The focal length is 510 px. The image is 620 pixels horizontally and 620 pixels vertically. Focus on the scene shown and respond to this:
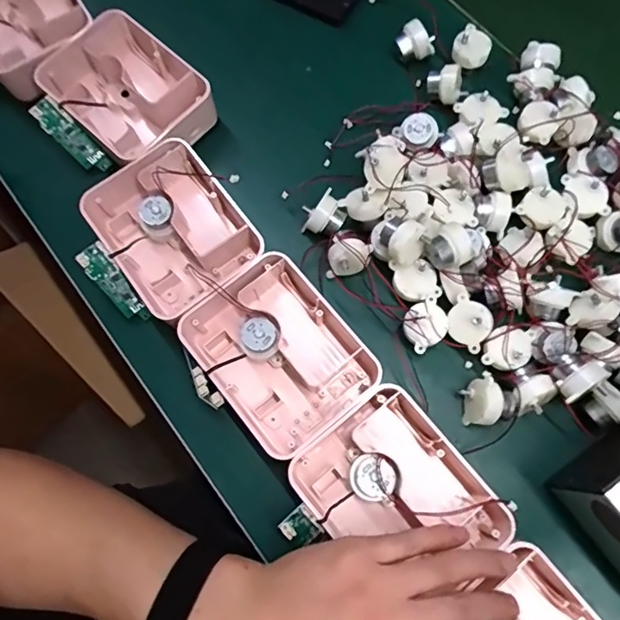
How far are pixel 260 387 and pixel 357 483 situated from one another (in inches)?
4.13

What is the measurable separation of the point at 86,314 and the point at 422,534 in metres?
0.550

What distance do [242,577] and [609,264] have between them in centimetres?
34.9

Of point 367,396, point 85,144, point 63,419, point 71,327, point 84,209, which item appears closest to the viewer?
point 367,396

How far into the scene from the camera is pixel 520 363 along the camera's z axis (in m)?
0.366

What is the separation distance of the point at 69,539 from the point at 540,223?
394 millimetres

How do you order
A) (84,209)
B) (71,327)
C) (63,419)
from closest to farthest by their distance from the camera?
(84,209), (71,327), (63,419)

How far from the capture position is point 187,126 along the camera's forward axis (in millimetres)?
424

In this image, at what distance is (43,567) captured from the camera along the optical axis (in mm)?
303

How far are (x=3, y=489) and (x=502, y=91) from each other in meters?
0.503

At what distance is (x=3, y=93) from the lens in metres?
0.495

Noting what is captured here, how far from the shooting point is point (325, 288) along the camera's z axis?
421mm

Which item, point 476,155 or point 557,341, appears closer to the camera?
point 557,341

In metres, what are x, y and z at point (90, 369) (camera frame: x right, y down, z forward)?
(-0.291, 0.078, 0.672)

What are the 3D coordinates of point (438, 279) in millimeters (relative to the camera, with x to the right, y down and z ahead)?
(98, -23, 387)

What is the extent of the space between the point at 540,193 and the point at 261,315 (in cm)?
23.7

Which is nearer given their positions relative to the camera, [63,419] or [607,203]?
[607,203]

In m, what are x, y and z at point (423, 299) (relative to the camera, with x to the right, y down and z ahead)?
(0.086, -0.008, 0.383)

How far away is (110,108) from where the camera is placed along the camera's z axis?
0.452 metres

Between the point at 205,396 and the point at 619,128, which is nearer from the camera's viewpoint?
the point at 205,396

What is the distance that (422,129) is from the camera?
1.364 ft

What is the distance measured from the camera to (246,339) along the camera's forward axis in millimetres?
366

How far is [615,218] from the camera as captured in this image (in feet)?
1.294
